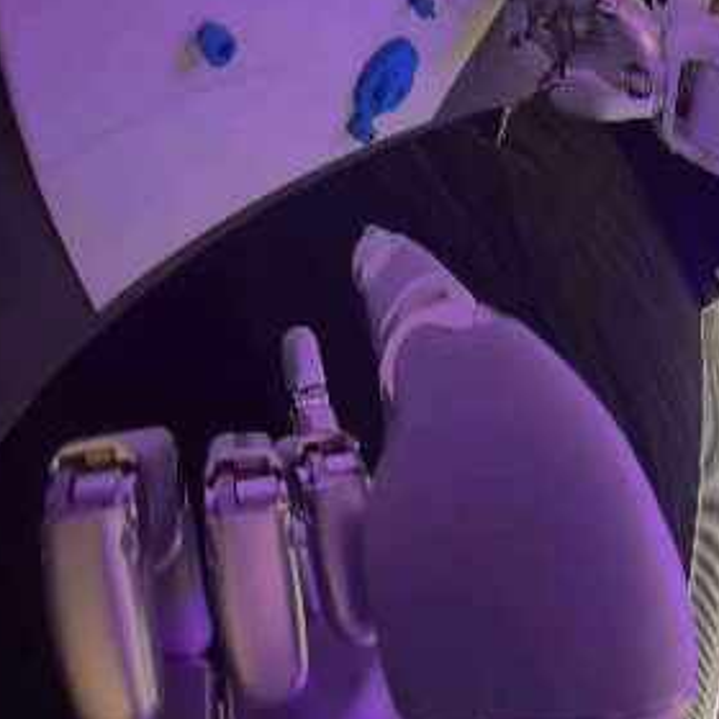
> Based on this photo, what's the distance between pixel (193,234) and pixel (152,91)? (Unit: centimetres) A rough figure will do.
12
> Give me the range from the camera to pixel (296,137). (Unit: centimetres) A rough figure will do.
24
> Tell me the distance between the camera and pixel (258,139). (Unit: centimetres) A rough figure will do.
21
> How far away from the viewer does pixel (152,91) sit? (Unit: centimetres) A rough figure will do.
12
